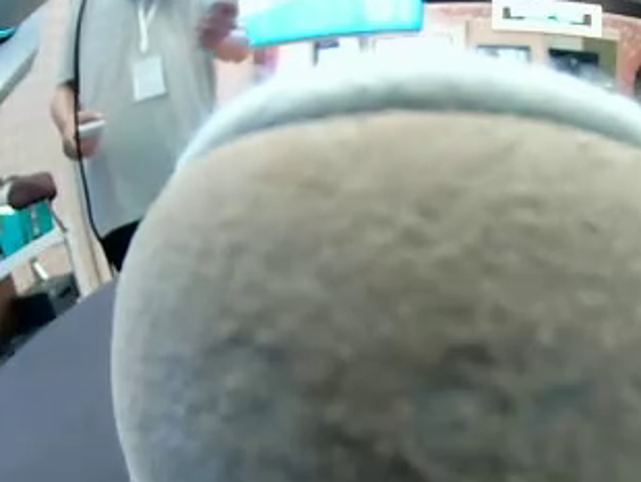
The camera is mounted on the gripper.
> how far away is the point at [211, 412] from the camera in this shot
42 mm
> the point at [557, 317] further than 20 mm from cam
yes
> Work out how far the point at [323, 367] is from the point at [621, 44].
6183 mm
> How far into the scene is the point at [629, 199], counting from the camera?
35 mm
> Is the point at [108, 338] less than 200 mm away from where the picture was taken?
no
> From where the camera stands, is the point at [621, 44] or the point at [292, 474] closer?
the point at [292, 474]
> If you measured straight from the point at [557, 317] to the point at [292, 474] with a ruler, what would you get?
29 mm
